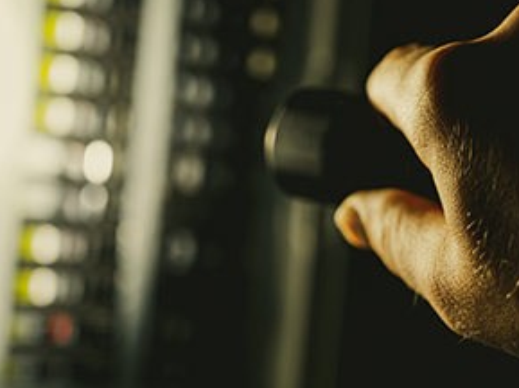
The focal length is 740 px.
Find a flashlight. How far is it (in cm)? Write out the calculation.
Position in the image: (338, 148)
Opposite edges: (266, 130), (430, 175)
Apparent size = √((430 - 266)² + (175 - 130)²) = 170 px
Actual size ≈ 5.5 cm
Depth = focal length × actual size / apparent size = 740 × 5.5 / 170 = 23.9 cm
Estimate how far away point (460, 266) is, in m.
0.206
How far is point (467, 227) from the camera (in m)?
0.198
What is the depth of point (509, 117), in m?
0.190
